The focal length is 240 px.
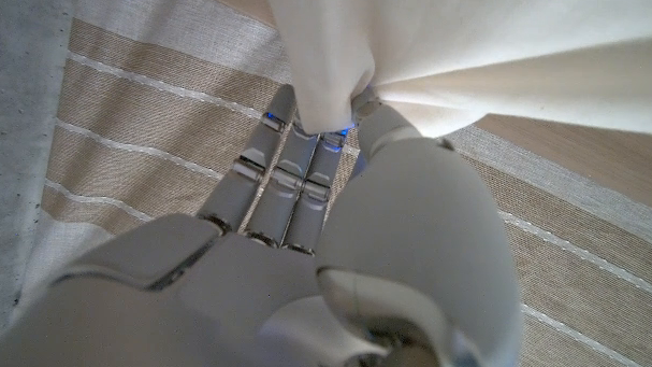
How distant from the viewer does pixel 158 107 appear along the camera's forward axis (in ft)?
1.30

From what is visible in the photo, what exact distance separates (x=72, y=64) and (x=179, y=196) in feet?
0.85

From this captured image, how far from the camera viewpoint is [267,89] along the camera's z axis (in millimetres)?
373

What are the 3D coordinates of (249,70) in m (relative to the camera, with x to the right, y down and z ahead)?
(-0.117, -0.159, 0.372)

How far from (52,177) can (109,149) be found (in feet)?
0.43

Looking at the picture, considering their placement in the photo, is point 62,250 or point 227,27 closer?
point 227,27

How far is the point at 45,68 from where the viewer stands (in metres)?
0.41

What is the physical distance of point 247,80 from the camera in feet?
1.23

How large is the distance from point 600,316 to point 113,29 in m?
0.87

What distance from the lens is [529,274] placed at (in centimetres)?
36.5

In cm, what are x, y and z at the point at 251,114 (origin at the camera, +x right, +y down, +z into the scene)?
(-11.7, -10.0, 38.1)

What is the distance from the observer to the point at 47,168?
43.3 centimetres

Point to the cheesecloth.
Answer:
(483, 44)

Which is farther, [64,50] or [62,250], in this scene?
[62,250]

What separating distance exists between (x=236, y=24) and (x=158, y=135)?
0.686 ft

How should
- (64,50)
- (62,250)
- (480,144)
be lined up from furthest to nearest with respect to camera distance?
(62,250)
(64,50)
(480,144)

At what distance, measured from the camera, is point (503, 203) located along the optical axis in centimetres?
35.7

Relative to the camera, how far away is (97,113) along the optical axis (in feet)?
1.34
